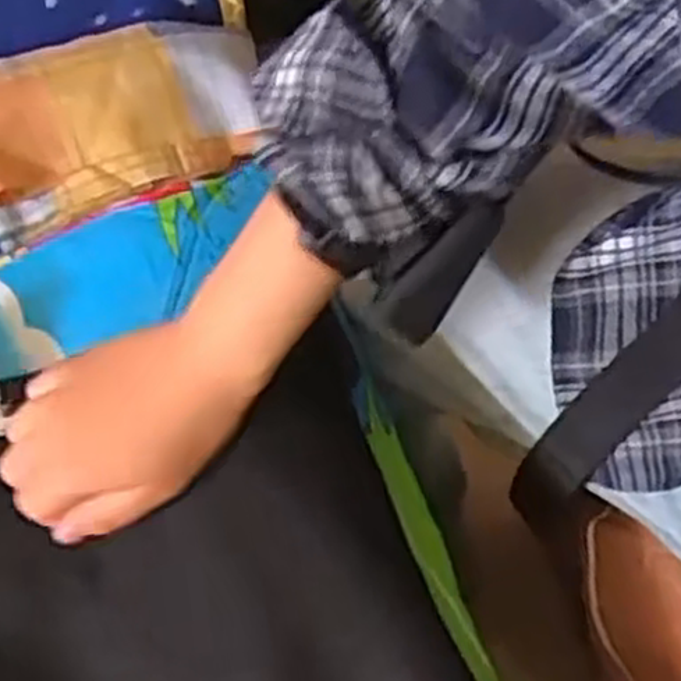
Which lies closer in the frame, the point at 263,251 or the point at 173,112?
the point at 263,251

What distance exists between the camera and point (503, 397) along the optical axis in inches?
21.19

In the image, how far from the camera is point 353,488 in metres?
0.479

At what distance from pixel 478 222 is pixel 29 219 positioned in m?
0.279

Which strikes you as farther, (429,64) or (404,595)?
(404,595)

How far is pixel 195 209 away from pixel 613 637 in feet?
1.069

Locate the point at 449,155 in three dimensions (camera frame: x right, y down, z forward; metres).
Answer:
(0.042, -0.071, 0.387)

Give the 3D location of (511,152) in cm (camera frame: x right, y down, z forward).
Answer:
(6.6, -7.3, 38.8)

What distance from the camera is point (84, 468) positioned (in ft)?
1.517

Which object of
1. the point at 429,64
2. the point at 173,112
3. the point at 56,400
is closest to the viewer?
the point at 429,64

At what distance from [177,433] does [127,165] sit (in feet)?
0.663

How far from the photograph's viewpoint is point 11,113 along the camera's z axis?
0.585 meters

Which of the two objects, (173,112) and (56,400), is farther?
(173,112)

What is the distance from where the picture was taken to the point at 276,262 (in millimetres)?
428

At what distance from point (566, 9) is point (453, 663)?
287 millimetres

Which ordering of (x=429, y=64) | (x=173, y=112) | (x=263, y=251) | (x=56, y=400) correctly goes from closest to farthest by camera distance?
1. (x=429, y=64)
2. (x=263, y=251)
3. (x=56, y=400)
4. (x=173, y=112)

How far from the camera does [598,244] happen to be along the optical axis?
48.1cm

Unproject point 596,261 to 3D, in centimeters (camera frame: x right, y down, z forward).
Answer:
(12.4, -3.8, 48.2)

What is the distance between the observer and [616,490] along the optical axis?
19.63 inches

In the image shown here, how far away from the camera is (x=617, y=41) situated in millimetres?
325

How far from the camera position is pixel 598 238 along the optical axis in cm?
48.6

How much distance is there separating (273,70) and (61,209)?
0.217 m

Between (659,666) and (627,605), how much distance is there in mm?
34
